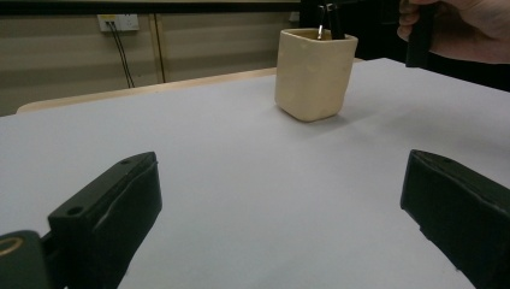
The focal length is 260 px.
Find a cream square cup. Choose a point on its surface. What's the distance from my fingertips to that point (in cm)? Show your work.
Where the fingertips would meet: pixel (277, 162), depth ≈ 11.4 cm
Cream square cup: pixel (314, 68), depth ≈ 31.4 cm
Forward = object depth - fingertip depth = 31.4 - 11.4 = 20.0 cm
Right of the fingertips ≈ 6.2 cm
Down from the fingertips ≈ -10.0 cm
Straight-line distance = sqrt(forward^2 + right^2 + down^2) = sqrt(20.0^2 + 6.2^2 + (-10.0)^2) = 23.2 cm
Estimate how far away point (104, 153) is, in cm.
28.1
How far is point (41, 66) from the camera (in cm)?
116.5
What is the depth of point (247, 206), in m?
0.227
